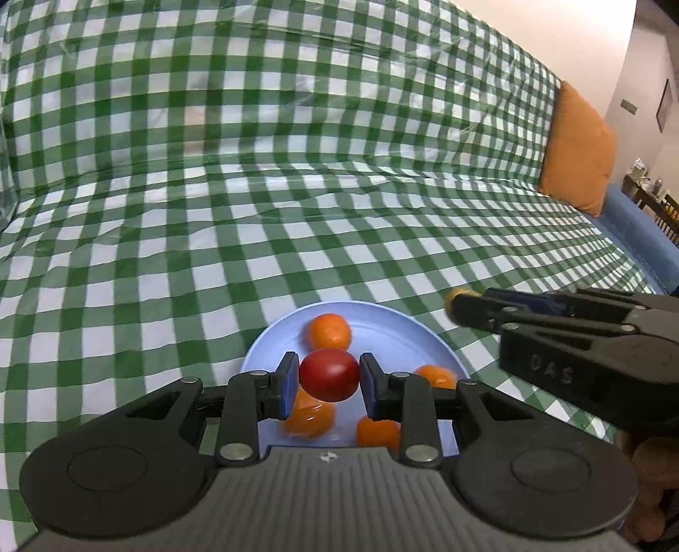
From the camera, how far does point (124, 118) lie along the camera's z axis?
35.7 centimetres

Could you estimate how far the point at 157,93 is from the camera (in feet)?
1.19

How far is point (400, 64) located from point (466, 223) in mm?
339

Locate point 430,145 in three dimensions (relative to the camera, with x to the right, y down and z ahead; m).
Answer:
(0.219, -0.306, 0.629)

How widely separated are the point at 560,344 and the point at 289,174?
46.4 centimetres

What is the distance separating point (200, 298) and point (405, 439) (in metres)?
0.27

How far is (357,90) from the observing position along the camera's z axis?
0.50m

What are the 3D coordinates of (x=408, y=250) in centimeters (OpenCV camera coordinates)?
(10.7, -4.5, 42.3)

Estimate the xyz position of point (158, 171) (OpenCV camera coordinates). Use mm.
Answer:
(-273, -178, 426)

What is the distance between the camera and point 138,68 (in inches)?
12.54

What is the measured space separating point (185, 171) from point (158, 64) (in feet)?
0.60

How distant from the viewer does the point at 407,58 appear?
1.629ft

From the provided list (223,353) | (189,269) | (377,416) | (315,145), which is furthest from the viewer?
(315,145)

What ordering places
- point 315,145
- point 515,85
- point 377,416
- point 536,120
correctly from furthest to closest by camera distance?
point 536,120 > point 515,85 > point 315,145 > point 377,416

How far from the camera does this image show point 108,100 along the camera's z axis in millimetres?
325

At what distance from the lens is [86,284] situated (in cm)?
25.8

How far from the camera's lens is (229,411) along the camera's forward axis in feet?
0.25

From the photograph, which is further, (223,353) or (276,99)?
(276,99)

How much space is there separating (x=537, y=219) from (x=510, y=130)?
0.27m

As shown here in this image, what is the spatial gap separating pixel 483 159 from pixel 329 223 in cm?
54.7

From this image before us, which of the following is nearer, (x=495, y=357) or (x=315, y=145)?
(x=495, y=357)

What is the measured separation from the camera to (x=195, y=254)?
1.069ft

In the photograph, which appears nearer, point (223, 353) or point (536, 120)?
point (223, 353)
